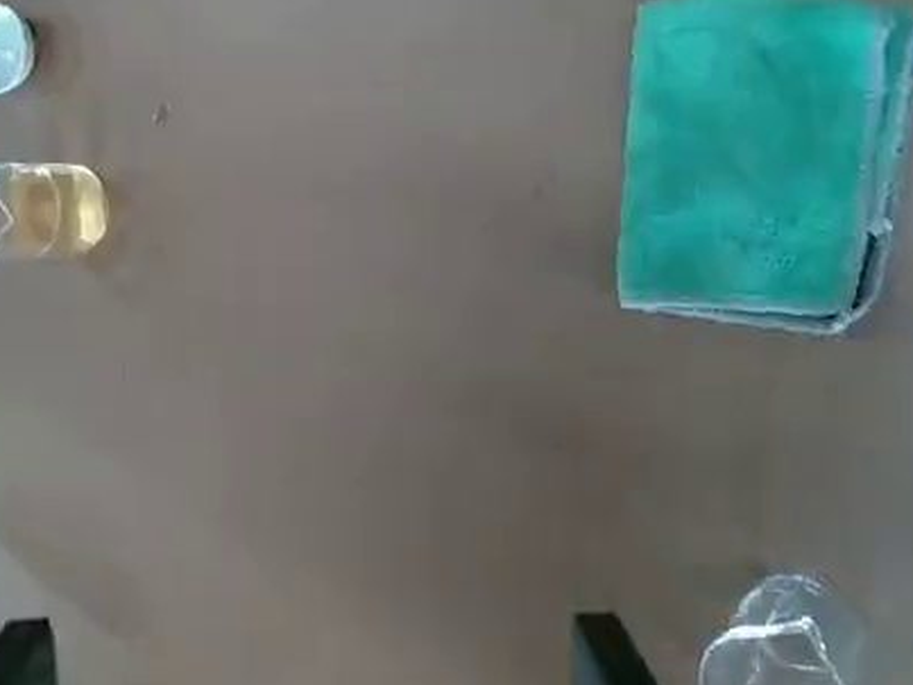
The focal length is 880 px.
Operator: Report the distance the green cloth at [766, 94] lies ahead of the fingertips along the gripper's heading. Answer in centimetres.
Robot: 24.3 cm.
Operator: For the fingers to point straight at the green cloth, how much horizontal and vertical travel is needed in centimetres?
Robot: 18.1 cm right, 12.3 cm up.
